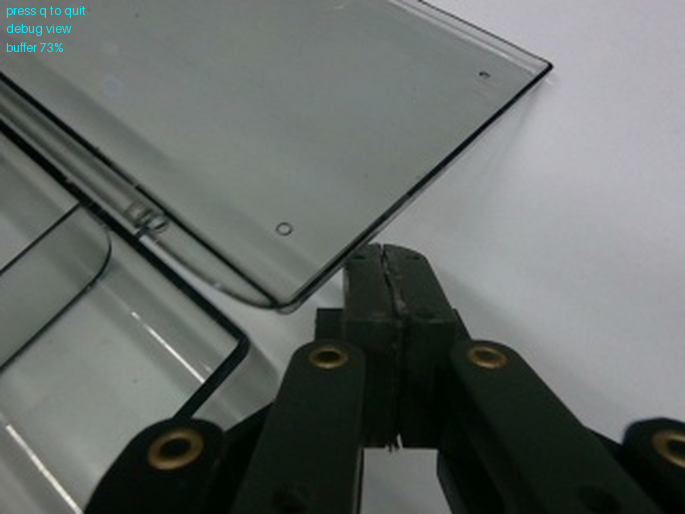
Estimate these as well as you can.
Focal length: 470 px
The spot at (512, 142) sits 140 mm from the camera.
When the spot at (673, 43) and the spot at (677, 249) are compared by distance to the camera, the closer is the spot at (677, 249).
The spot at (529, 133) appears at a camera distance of 141 mm.
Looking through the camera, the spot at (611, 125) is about 141 mm away.
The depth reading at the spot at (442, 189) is 134 mm.
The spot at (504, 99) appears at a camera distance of 145 mm.
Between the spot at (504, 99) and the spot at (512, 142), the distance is 16 mm.
